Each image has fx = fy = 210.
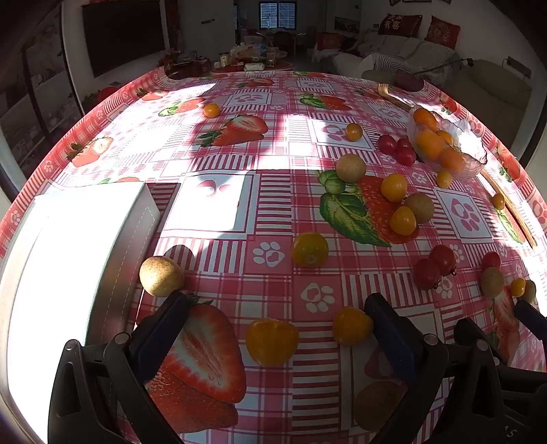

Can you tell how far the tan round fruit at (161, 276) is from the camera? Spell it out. Ten centimetres
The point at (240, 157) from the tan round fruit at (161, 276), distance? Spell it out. Thirteen centimetres
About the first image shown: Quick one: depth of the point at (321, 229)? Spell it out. Fourteen centimetres
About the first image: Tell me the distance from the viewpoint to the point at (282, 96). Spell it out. Thirty-one centimetres
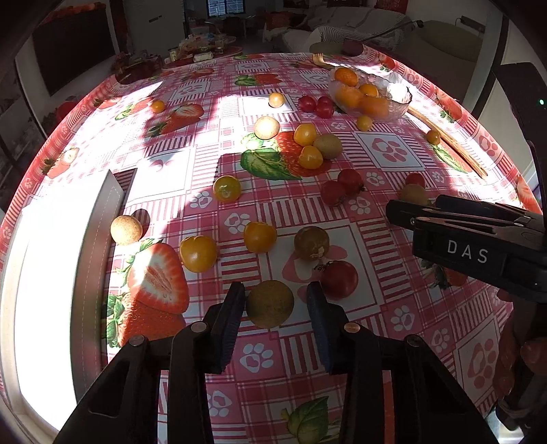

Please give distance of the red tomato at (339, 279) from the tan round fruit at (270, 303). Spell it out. Four centimetres
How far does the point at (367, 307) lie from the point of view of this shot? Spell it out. Twelve centimetres
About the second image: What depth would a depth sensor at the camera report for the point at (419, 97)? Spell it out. Thirty centimetres
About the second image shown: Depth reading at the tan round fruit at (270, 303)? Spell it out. Eleven centimetres
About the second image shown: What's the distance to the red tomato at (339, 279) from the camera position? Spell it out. Eleven centimetres
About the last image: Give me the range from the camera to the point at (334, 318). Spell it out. Eight centimetres
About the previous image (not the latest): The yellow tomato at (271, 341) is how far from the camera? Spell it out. Eight centimetres
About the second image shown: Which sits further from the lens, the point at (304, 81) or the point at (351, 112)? The point at (304, 81)
